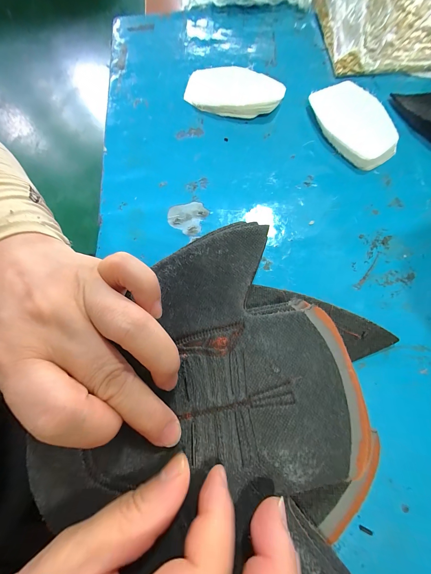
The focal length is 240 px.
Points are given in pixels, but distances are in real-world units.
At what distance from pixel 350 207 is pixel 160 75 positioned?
0.264m

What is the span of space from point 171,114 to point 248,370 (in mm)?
274

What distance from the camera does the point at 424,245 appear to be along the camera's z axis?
199 millimetres

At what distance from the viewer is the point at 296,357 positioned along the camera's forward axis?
13.6 centimetres

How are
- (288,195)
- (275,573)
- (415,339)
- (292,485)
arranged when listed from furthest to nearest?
(288,195), (415,339), (292,485), (275,573)

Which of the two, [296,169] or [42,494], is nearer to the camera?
[42,494]

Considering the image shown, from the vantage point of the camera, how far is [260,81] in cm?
26.3

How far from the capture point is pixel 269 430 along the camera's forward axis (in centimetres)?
12.6

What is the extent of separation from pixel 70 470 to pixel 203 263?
0.440ft

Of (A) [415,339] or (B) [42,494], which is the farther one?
(A) [415,339]

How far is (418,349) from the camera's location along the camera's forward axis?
0.574 feet

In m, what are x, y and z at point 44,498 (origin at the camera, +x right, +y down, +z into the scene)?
(-0.089, 0.111, 0.125)

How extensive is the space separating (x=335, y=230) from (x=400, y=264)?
0.188ft

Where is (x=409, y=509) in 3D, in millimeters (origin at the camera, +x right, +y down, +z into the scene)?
(119, 137, 147)

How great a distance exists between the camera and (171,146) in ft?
0.804

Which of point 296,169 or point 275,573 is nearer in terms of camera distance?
point 275,573

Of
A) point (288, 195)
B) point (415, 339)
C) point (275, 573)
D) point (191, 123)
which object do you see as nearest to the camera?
point (275, 573)

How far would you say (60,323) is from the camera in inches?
4.21

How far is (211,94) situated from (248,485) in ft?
1.224

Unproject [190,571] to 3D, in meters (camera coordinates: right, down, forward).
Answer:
(-0.008, 0.095, 0.080)

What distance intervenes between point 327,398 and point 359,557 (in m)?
0.100

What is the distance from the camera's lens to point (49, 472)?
0.421 feet

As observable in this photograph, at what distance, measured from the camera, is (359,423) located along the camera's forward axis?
0.130 metres
